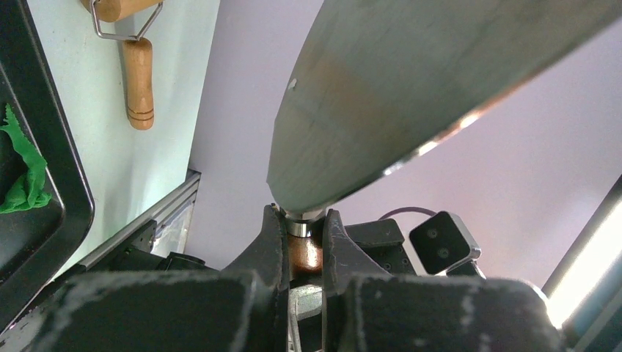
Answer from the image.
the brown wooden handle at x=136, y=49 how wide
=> 2.7 cm.
